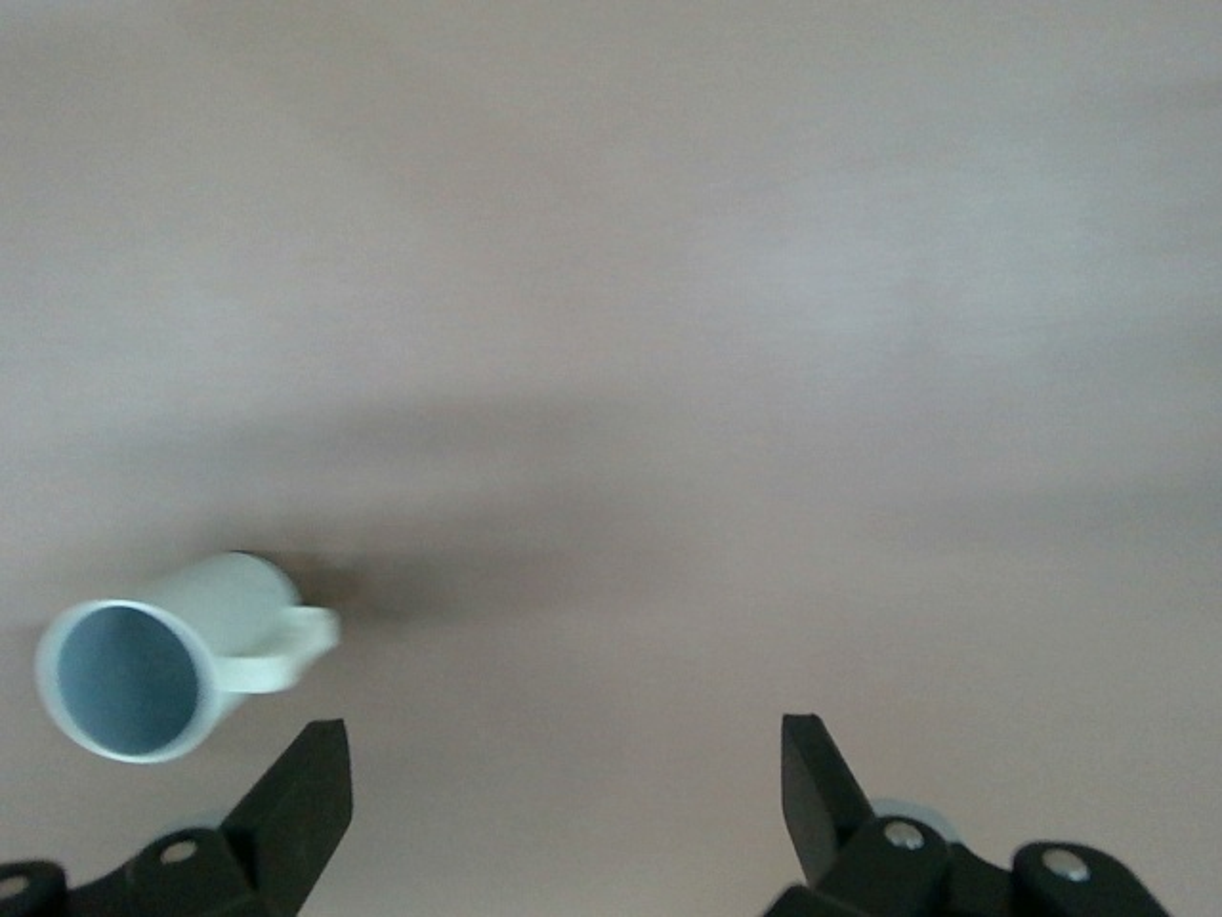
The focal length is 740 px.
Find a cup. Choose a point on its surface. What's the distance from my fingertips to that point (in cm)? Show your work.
Where the fingertips would meet: at (567, 730), depth ≈ 16.4 cm
Cup: at (142, 673), depth ≈ 39.1 cm
Forward = object depth − fingertip depth = 39.1 − 16.4 = 22.7 cm
Right of the fingertips ≈ -24.2 cm
Down from the fingertips ≈ 5.3 cm
Total distance = √(forward² + right² + down²) = √(22.7² + (-24.2)² + 5.3²) = 33.6 cm
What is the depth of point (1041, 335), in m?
0.388
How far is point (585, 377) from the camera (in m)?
0.405
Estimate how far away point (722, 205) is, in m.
0.386
